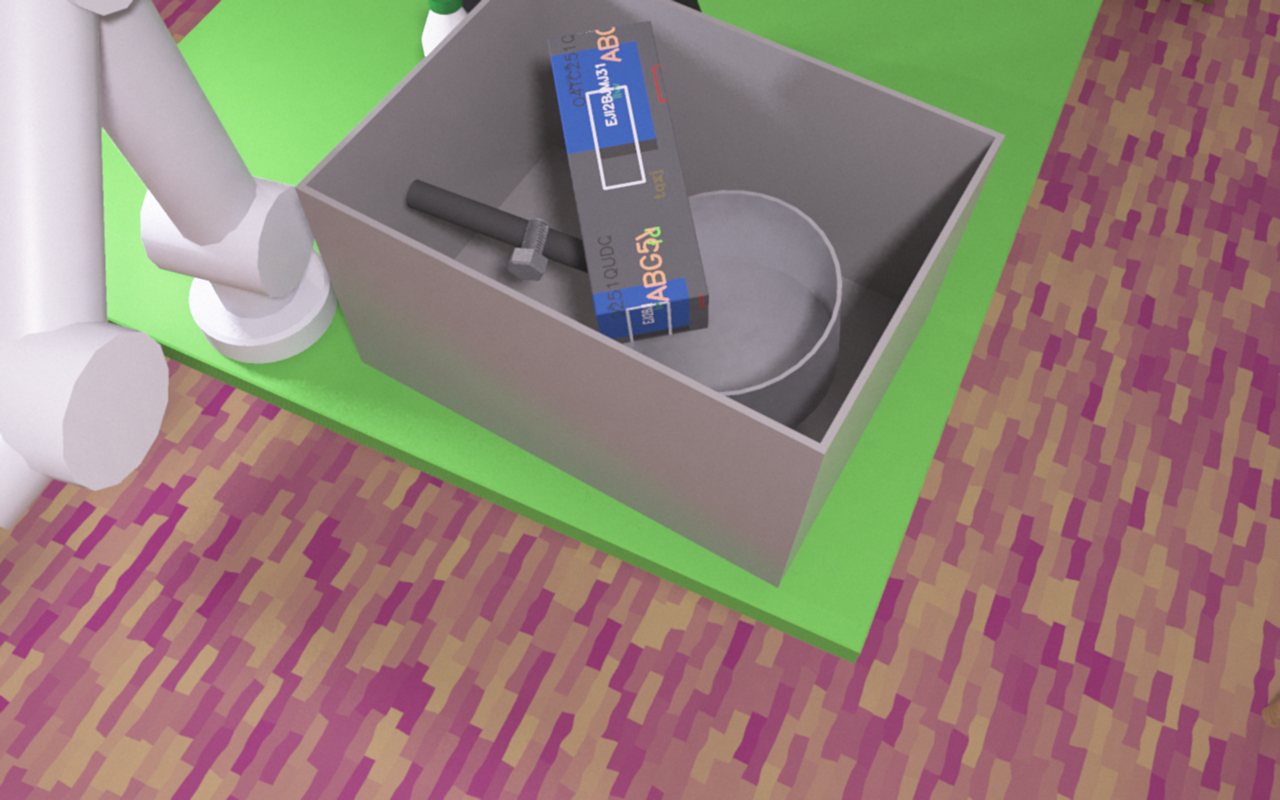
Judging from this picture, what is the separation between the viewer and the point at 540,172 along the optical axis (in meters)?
1.032

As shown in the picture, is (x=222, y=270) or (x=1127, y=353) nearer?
(x=222, y=270)

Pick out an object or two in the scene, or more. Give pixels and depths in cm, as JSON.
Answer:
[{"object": "bolt", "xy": [530, 252], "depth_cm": 76.7}]

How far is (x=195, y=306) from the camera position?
907 millimetres

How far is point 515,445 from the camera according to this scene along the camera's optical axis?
884 mm

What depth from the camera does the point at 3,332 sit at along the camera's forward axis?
55.8cm

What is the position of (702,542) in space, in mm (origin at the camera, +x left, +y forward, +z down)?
(-48, 833, 110)

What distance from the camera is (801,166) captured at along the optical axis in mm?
893

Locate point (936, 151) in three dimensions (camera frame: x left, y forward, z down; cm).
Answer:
(-22.2, 80.6, -18.6)

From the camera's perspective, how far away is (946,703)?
4.844ft

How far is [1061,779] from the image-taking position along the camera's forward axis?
1.427m

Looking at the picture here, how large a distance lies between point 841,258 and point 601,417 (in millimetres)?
318

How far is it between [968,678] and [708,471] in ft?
3.047

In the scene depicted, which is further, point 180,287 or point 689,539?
point 180,287

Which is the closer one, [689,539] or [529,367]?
[529,367]

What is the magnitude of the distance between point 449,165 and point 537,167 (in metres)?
0.156

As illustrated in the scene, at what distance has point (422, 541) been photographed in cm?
158.7

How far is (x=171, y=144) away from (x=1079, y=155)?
1.736 metres
